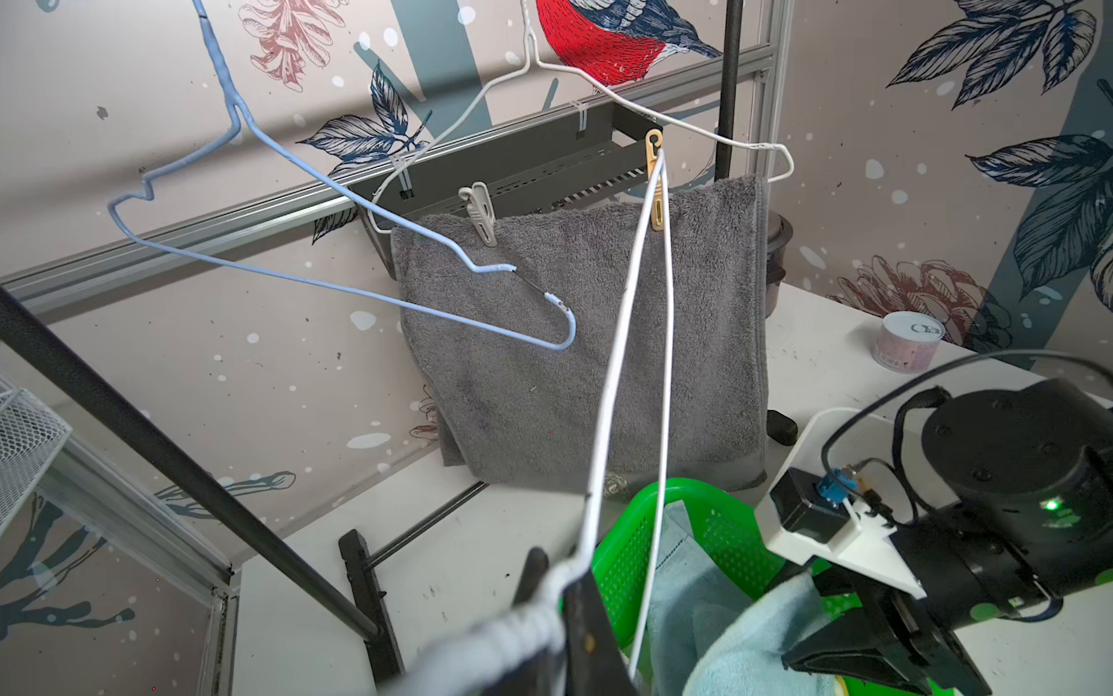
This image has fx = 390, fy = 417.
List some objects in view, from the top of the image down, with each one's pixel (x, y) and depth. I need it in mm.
black metal clothes rack: [579, 159], 602 mm
white clothespin: [477, 198], 353 mm
pink tape roll: [908, 342], 602 mm
gray towel: [510, 410], 486 mm
green plastic basket: [723, 525], 422 mm

